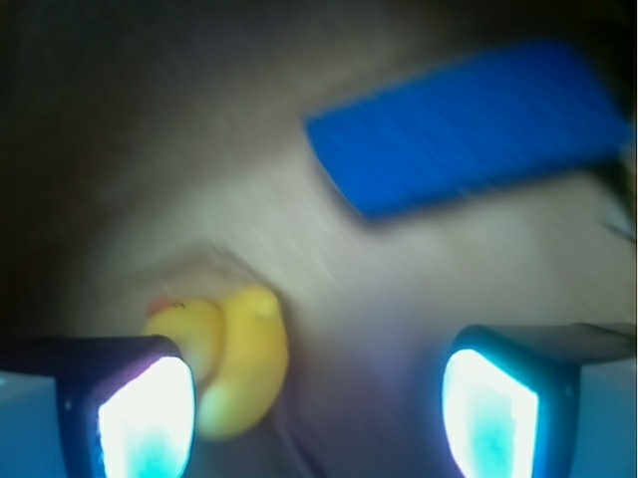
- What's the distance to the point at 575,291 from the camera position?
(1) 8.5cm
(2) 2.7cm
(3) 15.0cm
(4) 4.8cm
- (1)
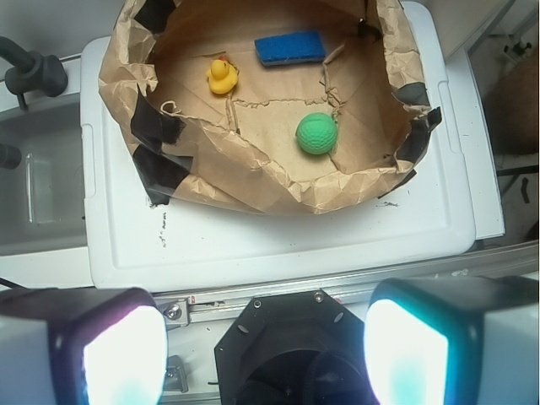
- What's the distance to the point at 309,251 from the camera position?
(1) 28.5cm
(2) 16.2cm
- (1)
